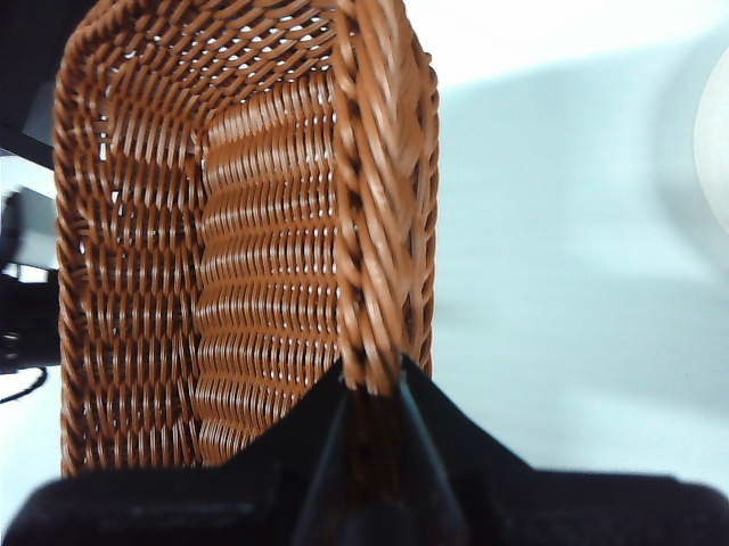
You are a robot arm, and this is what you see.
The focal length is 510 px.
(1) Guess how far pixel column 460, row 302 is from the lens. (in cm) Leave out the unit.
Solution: 35.1
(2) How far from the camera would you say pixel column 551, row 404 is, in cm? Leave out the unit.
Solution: 30.3
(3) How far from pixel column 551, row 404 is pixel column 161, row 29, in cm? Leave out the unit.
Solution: 27.8
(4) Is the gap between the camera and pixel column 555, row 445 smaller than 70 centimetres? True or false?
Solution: true
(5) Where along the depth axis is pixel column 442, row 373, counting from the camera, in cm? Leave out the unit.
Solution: 34.4
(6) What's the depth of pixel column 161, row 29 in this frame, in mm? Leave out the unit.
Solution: 214
